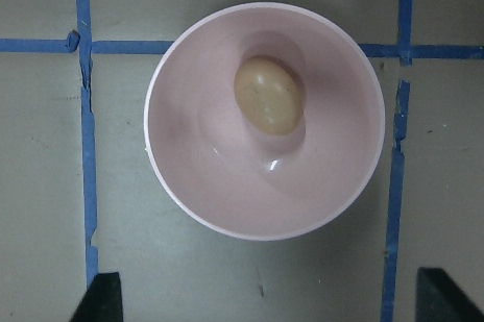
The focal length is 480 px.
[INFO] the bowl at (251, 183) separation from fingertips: 195 mm
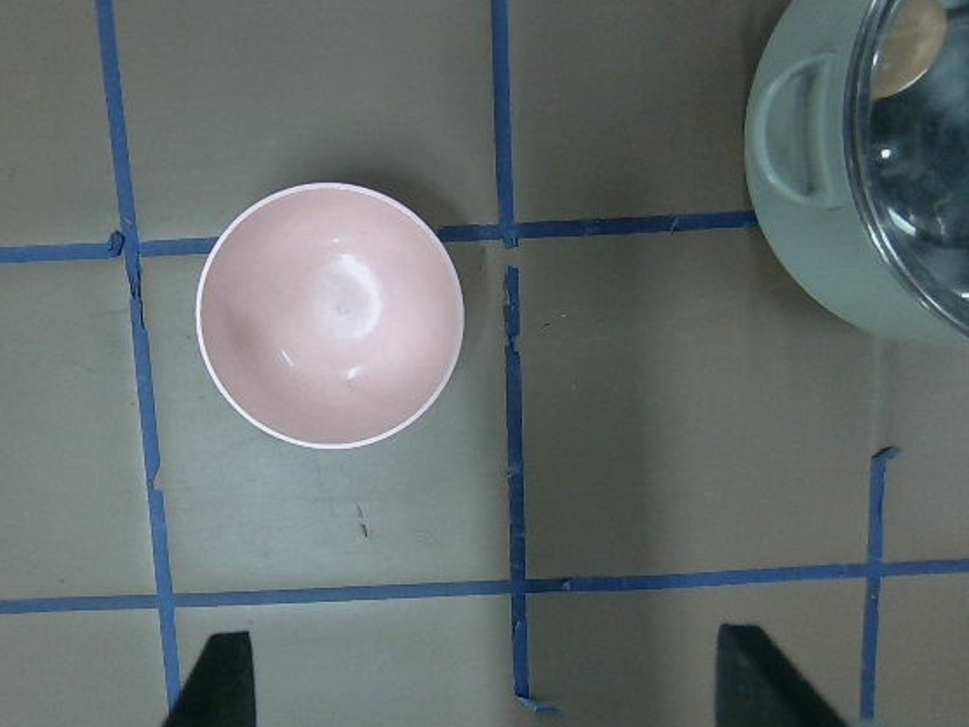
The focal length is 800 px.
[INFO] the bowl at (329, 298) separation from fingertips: 367 mm
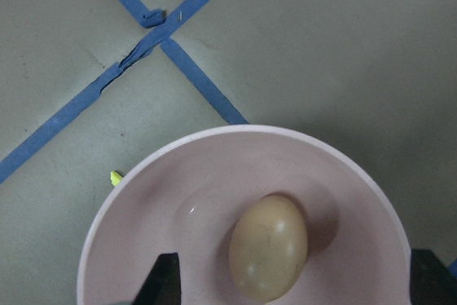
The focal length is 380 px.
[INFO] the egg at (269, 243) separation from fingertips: 38 mm
